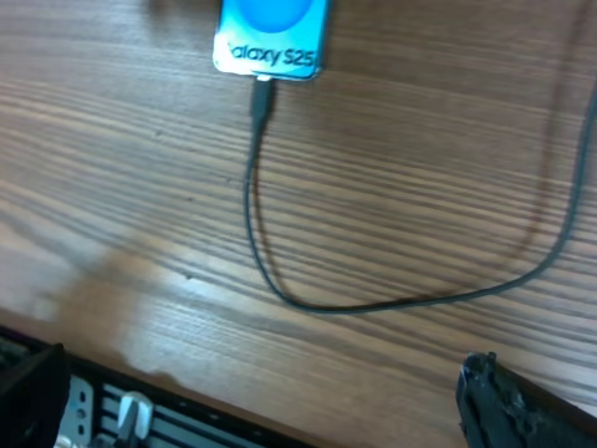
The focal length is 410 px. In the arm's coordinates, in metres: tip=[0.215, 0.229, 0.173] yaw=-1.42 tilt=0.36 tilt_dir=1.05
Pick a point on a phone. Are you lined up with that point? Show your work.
Phone: pixel (270, 37)
Where the gripper would land: (344, 221)
Offset right in the picture: about -0.050 m
Offset up in the picture: about 0.115 m
Picture right, in the arm's axes = (cos(yaw), sin(yaw)) = (cos(-1.42), sin(-1.42)) = (0.150, -0.989)
Picture up, in the arm's axes = (-sin(yaw), cos(yaw)) = (0.989, 0.150)
Move = offset right * picture right + offset up * picture up = -0.050 * (0.150, -0.989) + 0.115 * (0.989, 0.150) = (0.106, 0.067) m
Target = tip + move = (0.215, 0.229) + (0.106, 0.067) = (0.321, 0.296) m
Length of the move = sqrt(0.106^2 + 0.067^2) = 0.125 m
Lined up (within 0.02 m)? 0.125 >= 0.02, so no
